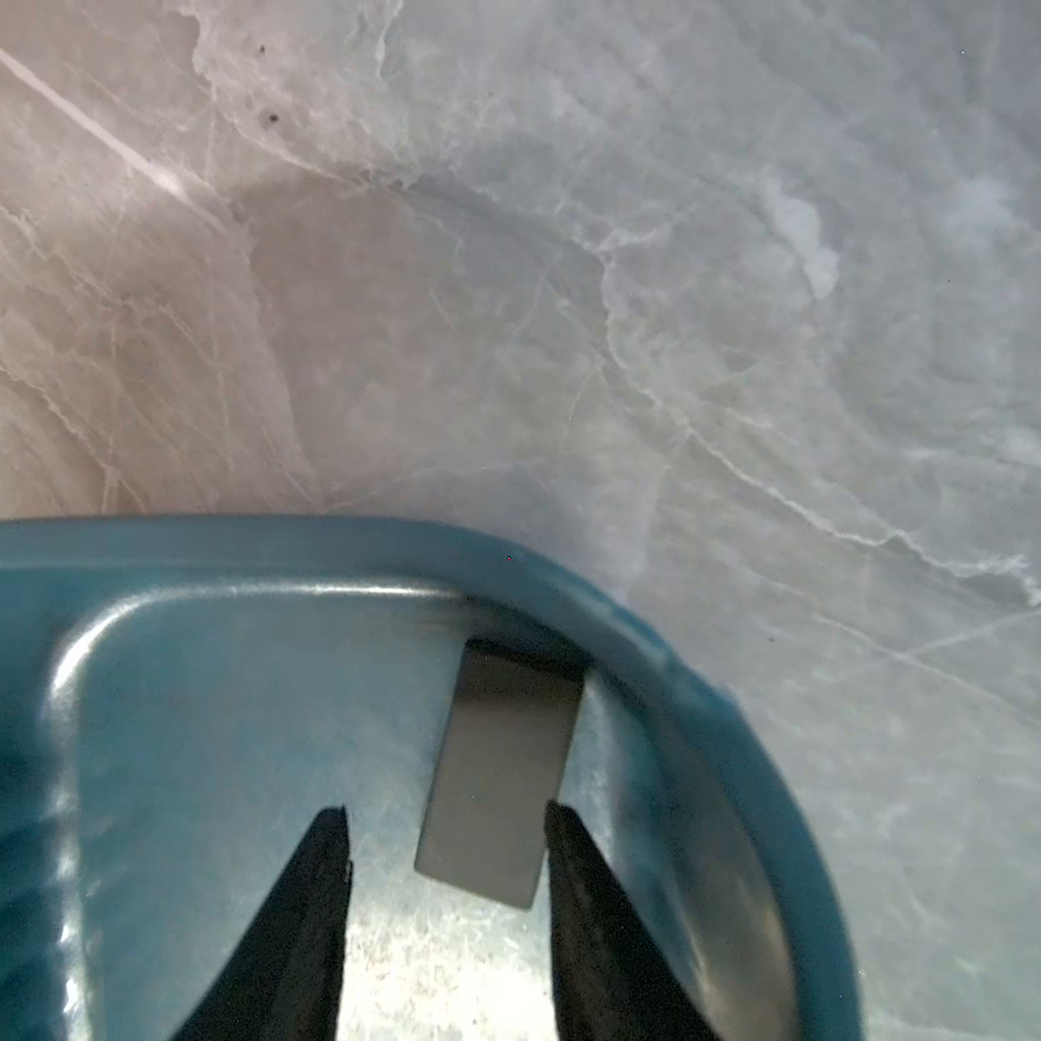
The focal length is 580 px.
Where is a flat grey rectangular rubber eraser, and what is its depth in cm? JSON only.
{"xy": [499, 775], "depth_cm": 11.4}
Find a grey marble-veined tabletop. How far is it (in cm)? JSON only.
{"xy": [805, 361], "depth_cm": 11.5}
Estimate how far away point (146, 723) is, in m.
0.14
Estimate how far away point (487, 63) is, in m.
0.12
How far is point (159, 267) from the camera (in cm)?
13.7
